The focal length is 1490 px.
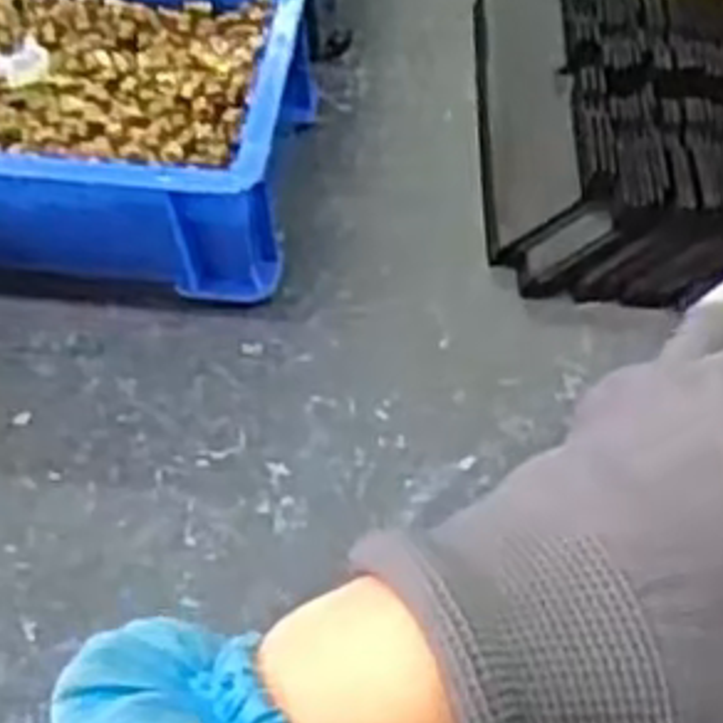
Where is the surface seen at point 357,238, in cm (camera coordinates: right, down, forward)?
(-0.1, -3.8, 47.1)

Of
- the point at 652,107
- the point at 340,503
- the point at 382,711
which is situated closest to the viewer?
the point at 382,711

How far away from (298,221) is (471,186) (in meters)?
0.06

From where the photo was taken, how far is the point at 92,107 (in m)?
0.46

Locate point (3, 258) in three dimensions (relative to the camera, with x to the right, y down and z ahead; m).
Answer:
(-0.106, -0.030, 0.459)

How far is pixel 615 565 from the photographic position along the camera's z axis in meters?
0.27

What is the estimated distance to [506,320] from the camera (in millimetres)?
447

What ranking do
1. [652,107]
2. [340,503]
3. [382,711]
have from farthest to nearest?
[652,107]
[340,503]
[382,711]

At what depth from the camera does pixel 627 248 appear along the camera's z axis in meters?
0.44

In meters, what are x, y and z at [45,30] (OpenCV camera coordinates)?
(-0.096, -0.101, 0.479)

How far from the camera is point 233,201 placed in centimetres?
42.4

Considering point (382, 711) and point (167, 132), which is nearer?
point (382, 711)

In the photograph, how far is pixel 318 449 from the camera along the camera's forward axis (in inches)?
16.61

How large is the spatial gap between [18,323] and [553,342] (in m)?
0.16

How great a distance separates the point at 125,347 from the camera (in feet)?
1.48

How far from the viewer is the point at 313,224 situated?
47.6cm

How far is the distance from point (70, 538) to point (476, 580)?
17.9cm

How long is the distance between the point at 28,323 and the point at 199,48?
9.8 cm

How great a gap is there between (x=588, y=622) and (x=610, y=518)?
20 millimetres

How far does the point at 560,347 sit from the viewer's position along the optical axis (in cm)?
44.1

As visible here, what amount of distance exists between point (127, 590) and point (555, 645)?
0.558ft

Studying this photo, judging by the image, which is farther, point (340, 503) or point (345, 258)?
point (345, 258)

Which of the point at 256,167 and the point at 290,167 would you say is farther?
the point at 290,167
